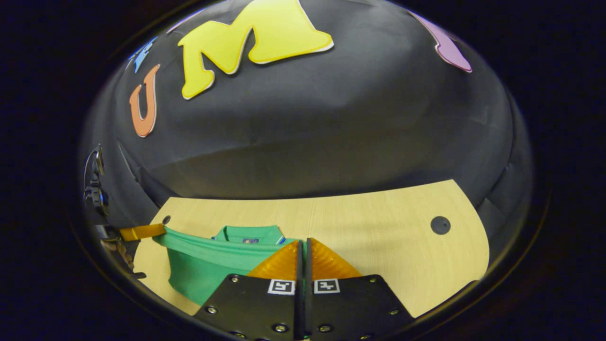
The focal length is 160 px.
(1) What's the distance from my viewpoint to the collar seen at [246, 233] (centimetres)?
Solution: 30.3
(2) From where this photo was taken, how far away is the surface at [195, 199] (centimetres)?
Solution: 46.1
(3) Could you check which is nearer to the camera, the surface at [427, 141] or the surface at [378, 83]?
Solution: surface at [378, 83]
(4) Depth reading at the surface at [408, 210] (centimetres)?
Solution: 26.1
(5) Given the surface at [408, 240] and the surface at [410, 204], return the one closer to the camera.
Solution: surface at [408, 240]
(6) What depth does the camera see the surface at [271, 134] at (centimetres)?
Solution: 26.7
